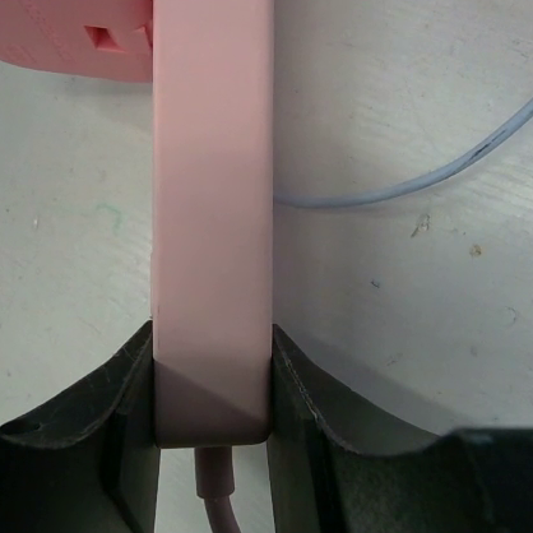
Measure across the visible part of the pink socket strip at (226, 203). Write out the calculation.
Physical span ≈ 2.7 cm
Endpoints: (153, 203), (272, 204)
Apparent span = √((272 − 153)² + (204 − 203)²) = 119 px
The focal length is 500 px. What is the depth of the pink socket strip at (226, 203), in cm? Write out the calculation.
Depth = focal length × physical span / apparent span = 500 × 2.7 / 119 = 11.3 cm
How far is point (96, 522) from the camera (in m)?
0.066
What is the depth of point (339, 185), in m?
0.145
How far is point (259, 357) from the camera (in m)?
0.112
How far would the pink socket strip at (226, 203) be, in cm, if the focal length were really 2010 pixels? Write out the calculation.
Depth = focal length × physical span / apparent span = 2010 × 2.7 / 119 = 45.6 cm
